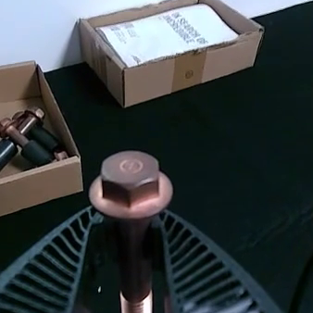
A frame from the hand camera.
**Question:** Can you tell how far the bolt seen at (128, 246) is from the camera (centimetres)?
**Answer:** 11.7 centimetres.

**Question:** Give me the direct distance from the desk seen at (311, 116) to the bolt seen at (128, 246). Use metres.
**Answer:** 0.416 metres.

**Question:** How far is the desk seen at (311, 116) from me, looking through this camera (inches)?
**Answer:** 19.0 inches.

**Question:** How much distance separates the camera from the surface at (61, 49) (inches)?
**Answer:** 20.4 inches.

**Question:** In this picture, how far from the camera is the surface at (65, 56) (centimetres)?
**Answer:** 52.8 centimetres.

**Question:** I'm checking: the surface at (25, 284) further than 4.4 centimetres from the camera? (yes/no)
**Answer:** Yes.

